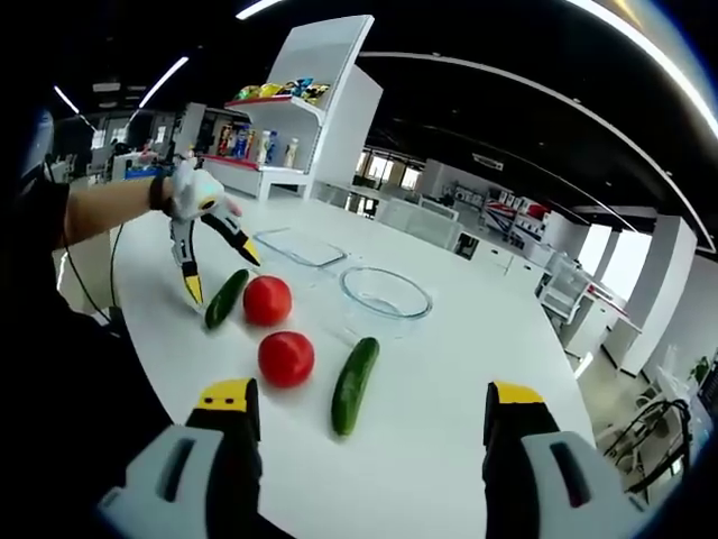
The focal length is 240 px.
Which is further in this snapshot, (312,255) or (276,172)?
(276,172)

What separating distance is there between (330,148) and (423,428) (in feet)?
10.38

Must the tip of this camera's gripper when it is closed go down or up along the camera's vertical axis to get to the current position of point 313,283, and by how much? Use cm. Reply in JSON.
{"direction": "up", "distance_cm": 2.9}

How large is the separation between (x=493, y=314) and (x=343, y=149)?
3154 millimetres

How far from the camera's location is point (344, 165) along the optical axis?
3238 millimetres

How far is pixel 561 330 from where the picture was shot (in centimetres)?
223.7

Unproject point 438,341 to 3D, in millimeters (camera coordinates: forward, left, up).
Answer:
(414, -118, -132)

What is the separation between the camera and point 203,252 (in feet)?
1.44

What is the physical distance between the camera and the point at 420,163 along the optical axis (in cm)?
607.2

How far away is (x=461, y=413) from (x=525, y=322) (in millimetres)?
491

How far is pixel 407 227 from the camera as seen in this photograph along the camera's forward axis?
49.92 inches

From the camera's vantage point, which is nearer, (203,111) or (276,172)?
(276,172)

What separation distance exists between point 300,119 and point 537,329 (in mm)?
1502

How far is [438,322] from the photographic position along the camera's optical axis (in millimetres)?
475

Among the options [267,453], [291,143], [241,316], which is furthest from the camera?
[291,143]

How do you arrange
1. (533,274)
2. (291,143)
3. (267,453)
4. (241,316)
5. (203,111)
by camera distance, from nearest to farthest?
(267,453) < (241,316) < (291,143) < (533,274) < (203,111)

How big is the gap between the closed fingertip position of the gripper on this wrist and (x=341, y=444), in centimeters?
14.5

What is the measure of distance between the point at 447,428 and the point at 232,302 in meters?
0.35

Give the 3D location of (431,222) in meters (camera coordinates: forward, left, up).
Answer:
(1.216, -0.304, 0.254)

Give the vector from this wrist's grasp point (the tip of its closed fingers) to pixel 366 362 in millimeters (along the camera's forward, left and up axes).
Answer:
(153, 21, -59)

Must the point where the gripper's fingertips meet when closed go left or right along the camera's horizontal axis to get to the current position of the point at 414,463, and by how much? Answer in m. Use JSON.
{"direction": "right", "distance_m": 0.031}

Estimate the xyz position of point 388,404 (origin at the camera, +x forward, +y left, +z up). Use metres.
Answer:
(0.258, -0.018, -0.165)

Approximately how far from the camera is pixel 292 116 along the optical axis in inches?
42.86

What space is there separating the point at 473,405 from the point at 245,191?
4.121 ft

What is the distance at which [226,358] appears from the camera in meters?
0.24

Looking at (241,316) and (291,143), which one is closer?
(241,316)

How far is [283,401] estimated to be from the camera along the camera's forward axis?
0.716 ft
